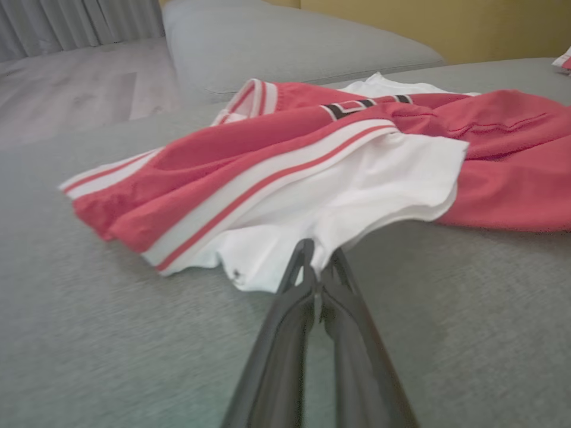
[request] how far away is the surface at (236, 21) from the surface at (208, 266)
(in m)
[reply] 0.975m
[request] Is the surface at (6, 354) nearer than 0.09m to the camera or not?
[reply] no
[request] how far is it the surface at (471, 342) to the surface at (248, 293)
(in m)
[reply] 0.096m
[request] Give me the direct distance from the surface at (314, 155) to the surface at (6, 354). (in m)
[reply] 0.164m
